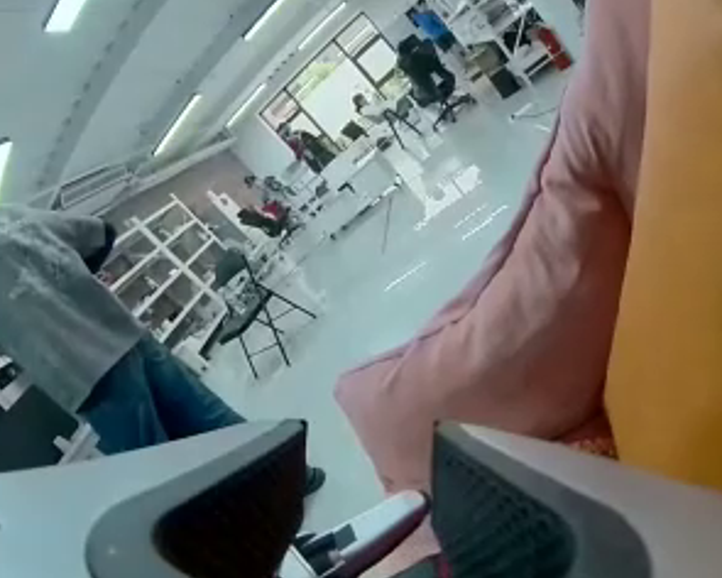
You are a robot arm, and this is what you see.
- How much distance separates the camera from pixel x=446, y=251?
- 199.0 cm, roughly.
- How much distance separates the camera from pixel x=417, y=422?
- 40.2 cm, roughly.
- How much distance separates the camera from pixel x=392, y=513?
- 27.3 cm, roughly.
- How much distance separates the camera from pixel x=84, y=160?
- 384.6 cm, roughly.
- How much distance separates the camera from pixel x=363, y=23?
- 387.1 cm, roughly.
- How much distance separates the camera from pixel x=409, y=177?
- 365.5 cm, roughly.
